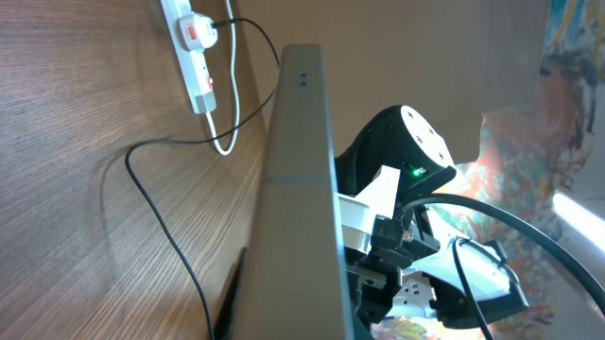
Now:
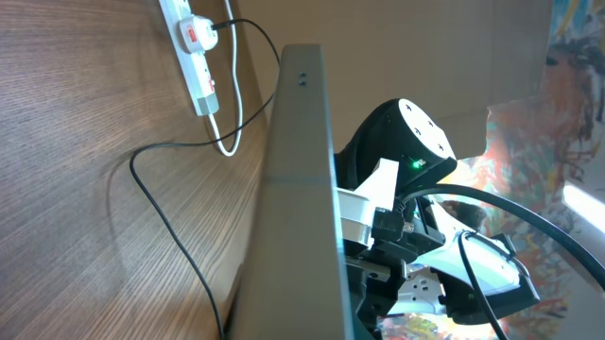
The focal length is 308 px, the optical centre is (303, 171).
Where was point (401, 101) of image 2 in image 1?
[403, 108]
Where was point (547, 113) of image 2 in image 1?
[540, 122]
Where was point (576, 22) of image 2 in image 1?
[569, 33]
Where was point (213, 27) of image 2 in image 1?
[213, 26]
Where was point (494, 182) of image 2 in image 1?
[486, 188]
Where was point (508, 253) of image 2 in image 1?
[499, 260]
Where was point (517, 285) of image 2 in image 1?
[507, 292]
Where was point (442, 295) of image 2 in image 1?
[433, 299]
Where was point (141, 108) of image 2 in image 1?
[138, 104]
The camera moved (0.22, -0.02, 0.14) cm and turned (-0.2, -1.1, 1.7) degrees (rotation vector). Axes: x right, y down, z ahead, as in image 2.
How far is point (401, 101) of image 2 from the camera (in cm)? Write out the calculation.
Same point in image 1: (403, 108)
Lens distortion: small
Without the rotation = (403, 108) rotated by (0.2, 1.1, -1.7) degrees = (408, 103)
Shift in x = 408 - 401 = 7 px, too small to triangulate
Estimated depth: about 22.7 cm
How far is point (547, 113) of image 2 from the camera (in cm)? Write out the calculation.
Same point in image 1: (540, 122)
Lens distortion: small
Without the rotation = (540, 122) rotated by (0.2, 1.1, -1.7) degrees = (548, 113)
Shift in x = 548 - 547 = 1 px, too small to triangulate
Estimated depth: about 230.2 cm
